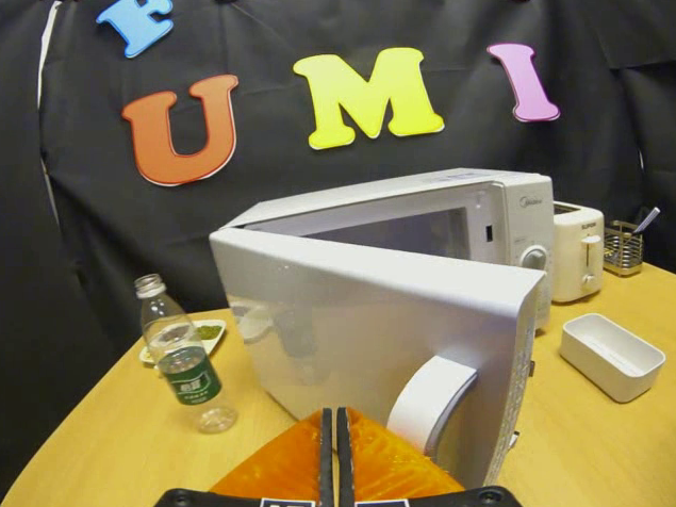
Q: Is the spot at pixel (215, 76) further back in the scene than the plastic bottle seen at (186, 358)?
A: yes
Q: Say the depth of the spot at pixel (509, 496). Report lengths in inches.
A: 2.3 in
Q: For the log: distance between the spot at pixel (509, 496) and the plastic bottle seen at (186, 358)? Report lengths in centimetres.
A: 32.6 cm
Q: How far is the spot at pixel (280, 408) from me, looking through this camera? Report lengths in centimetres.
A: 36.4 cm
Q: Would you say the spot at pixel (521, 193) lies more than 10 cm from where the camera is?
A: yes
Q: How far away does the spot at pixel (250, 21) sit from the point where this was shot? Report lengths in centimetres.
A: 65.0 cm
